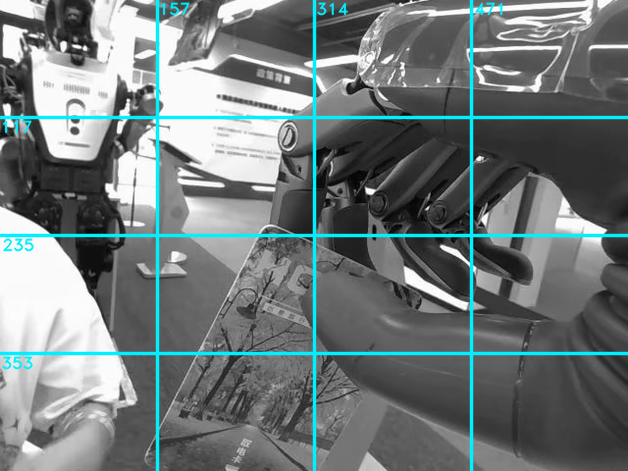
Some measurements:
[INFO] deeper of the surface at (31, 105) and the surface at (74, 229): the surface at (74, 229)
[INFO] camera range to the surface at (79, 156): 1.50 m
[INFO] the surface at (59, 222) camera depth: 1.60 m
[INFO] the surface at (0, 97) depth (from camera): 1.40 m
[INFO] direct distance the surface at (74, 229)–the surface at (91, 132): 0.40 m
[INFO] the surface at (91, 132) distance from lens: 1.50 m
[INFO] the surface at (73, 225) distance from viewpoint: 1.64 m
